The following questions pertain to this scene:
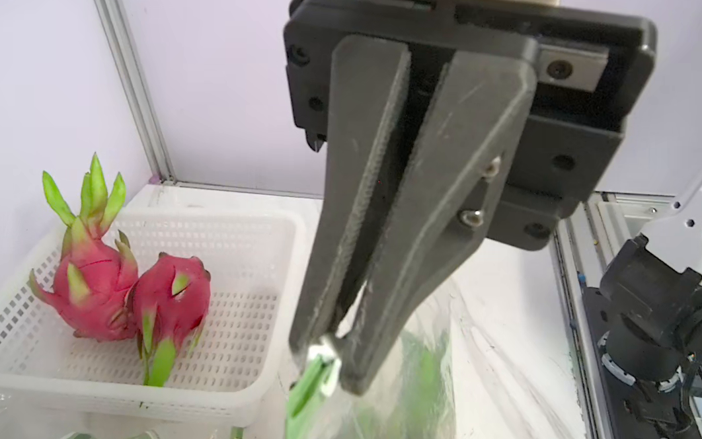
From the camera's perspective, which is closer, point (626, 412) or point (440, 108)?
point (440, 108)

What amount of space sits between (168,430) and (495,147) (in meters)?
0.429

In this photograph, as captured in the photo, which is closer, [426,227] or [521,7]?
[426,227]

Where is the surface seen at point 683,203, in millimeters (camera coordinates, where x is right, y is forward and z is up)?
(278, 414, 12)

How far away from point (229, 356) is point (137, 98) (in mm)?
519

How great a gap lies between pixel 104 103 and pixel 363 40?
76.1 cm

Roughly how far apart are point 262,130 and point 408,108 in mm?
704

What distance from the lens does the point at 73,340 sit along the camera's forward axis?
53.6 cm

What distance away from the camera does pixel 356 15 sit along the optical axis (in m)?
0.132

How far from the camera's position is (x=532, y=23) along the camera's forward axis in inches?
5.06

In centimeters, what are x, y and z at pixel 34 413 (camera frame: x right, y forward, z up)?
(-30.2, 38.9, -17.3)

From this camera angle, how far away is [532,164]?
14.6cm

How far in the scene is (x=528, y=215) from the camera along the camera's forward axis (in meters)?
0.153

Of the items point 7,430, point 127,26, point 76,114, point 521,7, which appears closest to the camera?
point 521,7

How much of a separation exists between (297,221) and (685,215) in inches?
14.98

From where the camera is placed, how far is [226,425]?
42.7 cm

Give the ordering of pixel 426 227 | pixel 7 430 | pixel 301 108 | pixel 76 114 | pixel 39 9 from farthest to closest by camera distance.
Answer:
pixel 76 114
pixel 39 9
pixel 7 430
pixel 301 108
pixel 426 227

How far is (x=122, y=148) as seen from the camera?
0.789 meters

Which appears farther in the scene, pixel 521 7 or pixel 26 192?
pixel 26 192

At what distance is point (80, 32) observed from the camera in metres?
0.668

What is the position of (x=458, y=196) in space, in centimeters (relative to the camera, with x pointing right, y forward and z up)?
(2.5, 11.1, 0.5)

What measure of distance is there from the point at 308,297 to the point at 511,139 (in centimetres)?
6.4

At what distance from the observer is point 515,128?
11.6 cm
